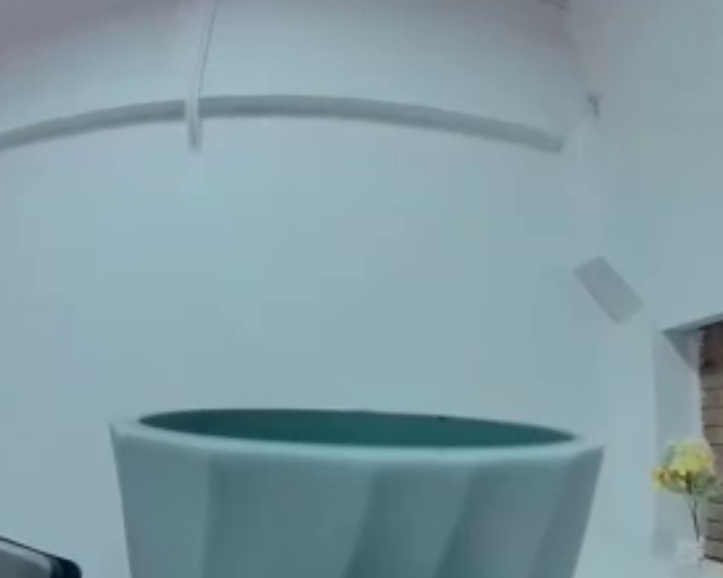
[request] Along the viewing direction, how far away is the spot at (690, 164)? (in cm) A rough figure will do. Return JSON.
[reply] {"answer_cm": 102}
[request] Along the viewing direction, how far away is the spot at (526, 331)? (in cm) A rough figure will do. Return JSON.
[reply] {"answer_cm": 118}
[request] Along the viewing direction, how far away is the spot at (251, 304)? (in cm) A rough figure will do. Return JSON.
[reply] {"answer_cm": 110}
[request] Along the viewing direction, how far away is the spot at (225, 378)? (in cm) A rough figure will do. Return JSON.
[reply] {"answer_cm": 101}
